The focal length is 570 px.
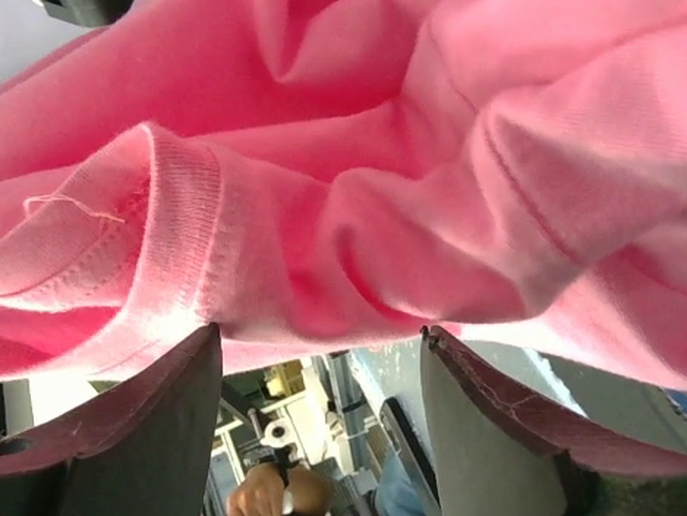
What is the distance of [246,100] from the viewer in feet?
0.620

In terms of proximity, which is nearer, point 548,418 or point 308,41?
point 548,418

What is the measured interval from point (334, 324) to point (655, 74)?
8.9 cm

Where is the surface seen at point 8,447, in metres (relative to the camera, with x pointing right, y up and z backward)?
(-0.044, -0.025, -0.073)

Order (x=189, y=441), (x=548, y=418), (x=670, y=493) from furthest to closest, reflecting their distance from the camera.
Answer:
(x=189, y=441)
(x=548, y=418)
(x=670, y=493)

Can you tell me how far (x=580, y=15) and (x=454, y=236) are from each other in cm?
5.5

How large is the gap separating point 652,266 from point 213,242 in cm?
9.9

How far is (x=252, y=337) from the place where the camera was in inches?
5.75

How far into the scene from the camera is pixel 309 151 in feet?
0.547

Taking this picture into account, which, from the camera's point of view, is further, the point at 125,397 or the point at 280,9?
the point at 280,9

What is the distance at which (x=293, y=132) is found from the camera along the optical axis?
170 mm

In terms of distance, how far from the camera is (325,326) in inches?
5.73

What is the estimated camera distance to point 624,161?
0.312ft

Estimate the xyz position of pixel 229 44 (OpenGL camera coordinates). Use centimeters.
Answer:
(-3.7, 6.8, -18.4)

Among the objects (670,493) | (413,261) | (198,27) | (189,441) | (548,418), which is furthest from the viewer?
(198,27)

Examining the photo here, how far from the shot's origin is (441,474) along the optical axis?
0.123 meters

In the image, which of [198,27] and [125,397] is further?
[198,27]

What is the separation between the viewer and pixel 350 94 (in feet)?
0.614

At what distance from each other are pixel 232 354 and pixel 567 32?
115 mm

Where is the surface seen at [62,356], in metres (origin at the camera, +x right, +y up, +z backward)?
(-0.077, -0.027, -0.152)

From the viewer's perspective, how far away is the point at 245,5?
7.21 inches

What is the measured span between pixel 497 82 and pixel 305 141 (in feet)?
0.202

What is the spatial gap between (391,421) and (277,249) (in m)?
0.469
